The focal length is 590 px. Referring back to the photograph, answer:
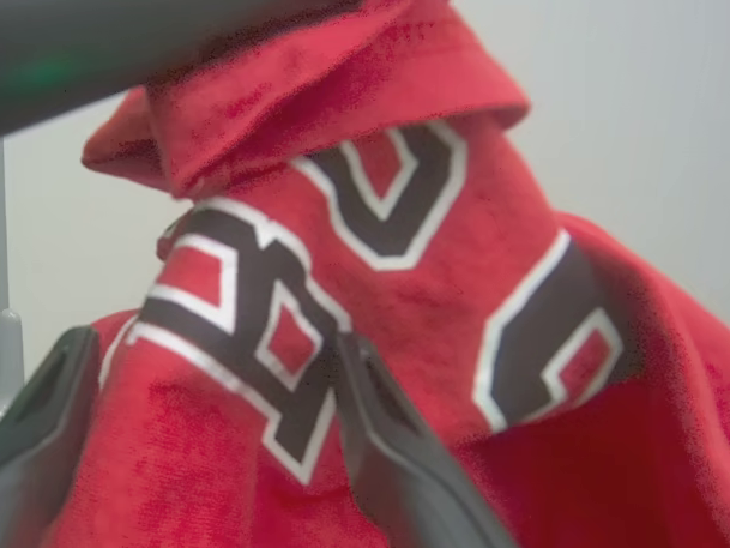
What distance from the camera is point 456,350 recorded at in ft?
0.345

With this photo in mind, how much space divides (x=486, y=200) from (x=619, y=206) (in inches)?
20.20

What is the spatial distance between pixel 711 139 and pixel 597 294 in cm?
50.5

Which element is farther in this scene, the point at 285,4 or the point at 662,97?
the point at 662,97

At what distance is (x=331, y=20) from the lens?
0.079 m

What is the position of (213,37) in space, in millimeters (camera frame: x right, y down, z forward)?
(-18, -28, 70)

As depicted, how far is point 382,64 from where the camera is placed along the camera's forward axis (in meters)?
0.086

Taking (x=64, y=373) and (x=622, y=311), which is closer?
(x=64, y=373)

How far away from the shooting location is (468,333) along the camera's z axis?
0.105 metres

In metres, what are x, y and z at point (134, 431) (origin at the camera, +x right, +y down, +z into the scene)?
(-0.031, 0.022, 0.076)

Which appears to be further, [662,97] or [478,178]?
[662,97]

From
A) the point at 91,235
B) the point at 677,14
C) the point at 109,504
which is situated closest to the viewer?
the point at 109,504

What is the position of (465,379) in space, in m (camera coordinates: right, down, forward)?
(0.016, 0.018, 0.105)

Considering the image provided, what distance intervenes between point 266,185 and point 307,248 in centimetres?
1.2

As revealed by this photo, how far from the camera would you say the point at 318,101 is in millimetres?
84

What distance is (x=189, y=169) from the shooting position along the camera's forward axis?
0.237ft

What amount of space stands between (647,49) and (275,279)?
1.781ft

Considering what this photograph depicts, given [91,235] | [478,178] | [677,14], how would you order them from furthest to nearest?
[91,235] → [677,14] → [478,178]

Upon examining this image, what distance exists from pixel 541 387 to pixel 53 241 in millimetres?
775

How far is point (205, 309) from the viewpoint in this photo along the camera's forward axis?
8.1 cm

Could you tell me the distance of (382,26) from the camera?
0.267ft

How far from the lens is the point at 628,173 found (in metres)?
0.567
